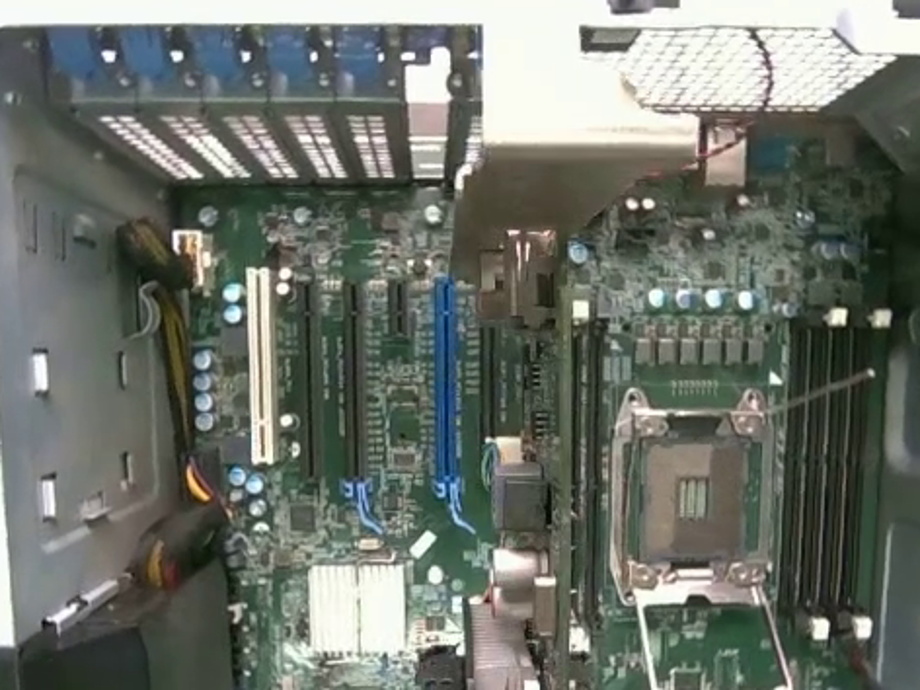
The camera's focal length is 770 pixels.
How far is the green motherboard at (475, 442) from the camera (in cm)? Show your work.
True size ≈ 31.7 cm
Edge pixels: (199, 439), (877, 447)
Size in pixels = √((877 - 199)² + (447 - 439)²) = 678 px
Depth = focal length · true size / size in pixels = 770 · 31.7 / 678 = 36.0 cm
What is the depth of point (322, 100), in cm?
23.6
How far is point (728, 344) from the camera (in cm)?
34.8
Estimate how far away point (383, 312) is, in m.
0.348
